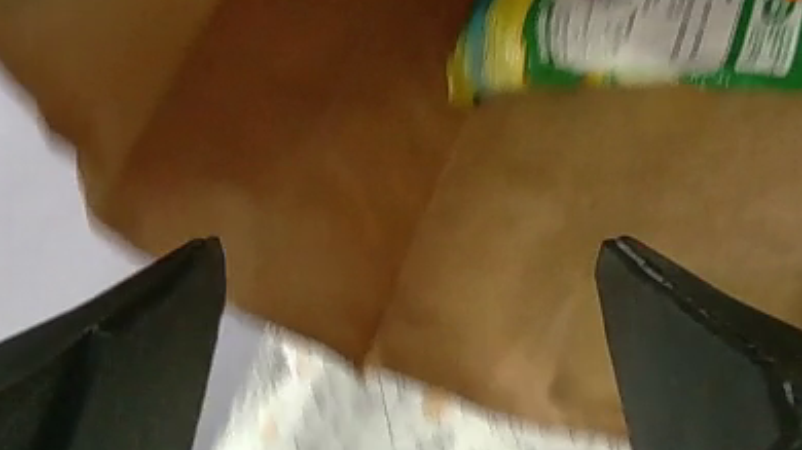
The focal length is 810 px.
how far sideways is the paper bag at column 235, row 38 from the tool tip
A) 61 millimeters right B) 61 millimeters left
B
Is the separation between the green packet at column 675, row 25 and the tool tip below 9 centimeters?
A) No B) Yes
A
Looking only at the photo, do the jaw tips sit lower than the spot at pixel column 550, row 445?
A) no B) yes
A
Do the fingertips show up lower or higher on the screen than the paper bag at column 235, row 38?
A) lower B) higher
A
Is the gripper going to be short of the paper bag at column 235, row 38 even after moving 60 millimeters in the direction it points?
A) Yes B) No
A
